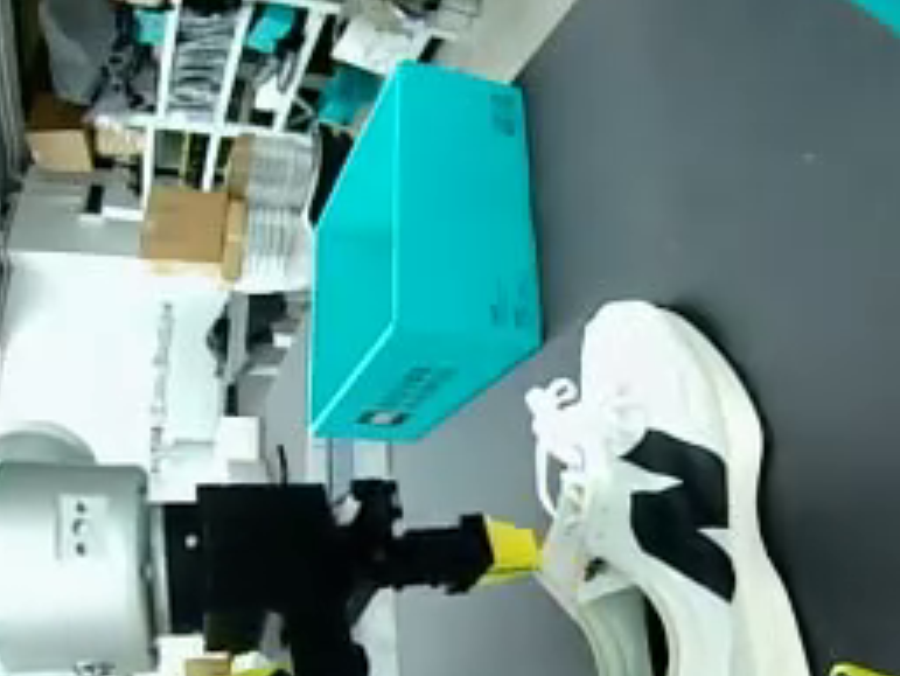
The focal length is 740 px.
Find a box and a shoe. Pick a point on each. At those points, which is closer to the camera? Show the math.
Box: pixel (61, 141), depth ≈ 376.2 cm
Shoe: pixel (660, 530), depth ≈ 37.8 cm
Compare the depths: 37.8 < 376.2
Answer: shoe
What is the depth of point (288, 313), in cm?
358.0
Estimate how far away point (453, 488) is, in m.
0.82
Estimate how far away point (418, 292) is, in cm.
60.5
